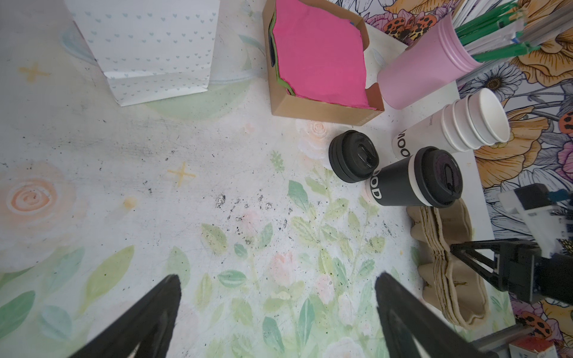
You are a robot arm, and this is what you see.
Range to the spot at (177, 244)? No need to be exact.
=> about 24cm
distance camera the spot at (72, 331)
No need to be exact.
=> about 18cm
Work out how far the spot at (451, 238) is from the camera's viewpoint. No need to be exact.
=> about 42cm
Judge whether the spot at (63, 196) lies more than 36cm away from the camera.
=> no
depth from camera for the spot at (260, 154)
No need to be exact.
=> about 31cm
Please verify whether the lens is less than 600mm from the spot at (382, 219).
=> yes
